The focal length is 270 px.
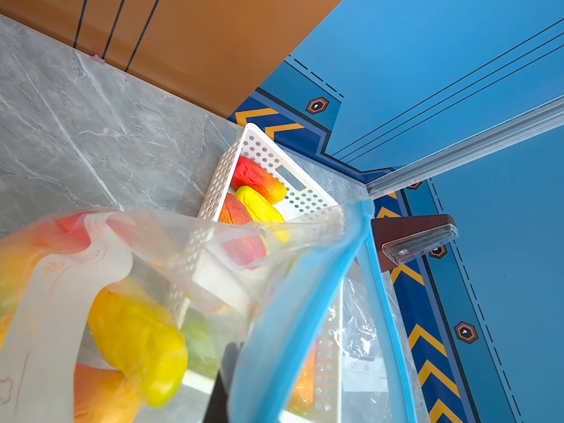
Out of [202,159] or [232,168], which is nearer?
[232,168]

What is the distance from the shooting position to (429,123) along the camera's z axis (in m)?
0.69

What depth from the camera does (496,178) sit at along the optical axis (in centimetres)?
76.4

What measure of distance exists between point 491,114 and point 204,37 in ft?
2.20

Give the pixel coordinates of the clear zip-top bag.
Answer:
[115, 301]

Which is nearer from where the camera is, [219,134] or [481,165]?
[219,134]

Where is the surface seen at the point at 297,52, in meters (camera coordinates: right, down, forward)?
(0.022, -0.242, 0.439)

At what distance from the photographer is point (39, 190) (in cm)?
25.3

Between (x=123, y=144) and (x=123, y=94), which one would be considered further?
(x=123, y=94)

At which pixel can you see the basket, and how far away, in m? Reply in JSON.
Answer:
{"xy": [264, 152], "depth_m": 0.457}

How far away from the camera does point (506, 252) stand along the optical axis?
2.390 feet

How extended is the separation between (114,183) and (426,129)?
27.59 inches

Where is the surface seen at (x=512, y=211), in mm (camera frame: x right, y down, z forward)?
(537, -2, 733)

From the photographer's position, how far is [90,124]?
0.31m

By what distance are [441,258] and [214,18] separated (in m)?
0.79

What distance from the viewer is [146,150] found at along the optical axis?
1.189 ft

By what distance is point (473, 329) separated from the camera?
0.74 m

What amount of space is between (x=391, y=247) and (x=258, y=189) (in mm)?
370

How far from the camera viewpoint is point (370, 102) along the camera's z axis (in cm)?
58.6
